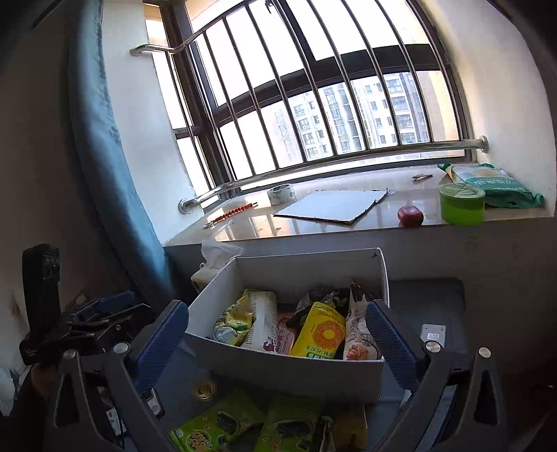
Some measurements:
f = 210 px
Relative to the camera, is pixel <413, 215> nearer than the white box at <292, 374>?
no
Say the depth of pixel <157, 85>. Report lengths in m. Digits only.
0.701
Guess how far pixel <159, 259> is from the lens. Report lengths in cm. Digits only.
66.0
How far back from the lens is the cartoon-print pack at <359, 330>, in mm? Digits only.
257
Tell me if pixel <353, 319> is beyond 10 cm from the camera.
yes
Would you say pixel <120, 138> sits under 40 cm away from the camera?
no
